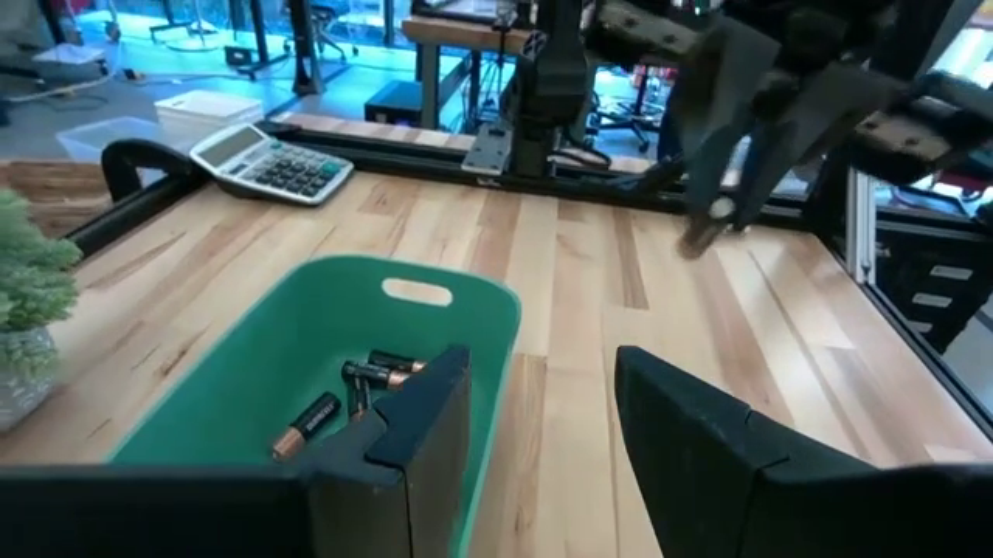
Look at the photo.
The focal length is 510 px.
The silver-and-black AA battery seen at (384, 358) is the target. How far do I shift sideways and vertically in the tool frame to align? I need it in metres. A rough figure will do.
Shift 0.09 m left and 0.11 m down.

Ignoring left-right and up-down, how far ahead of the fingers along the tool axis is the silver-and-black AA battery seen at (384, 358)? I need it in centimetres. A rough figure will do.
It's 21 cm.

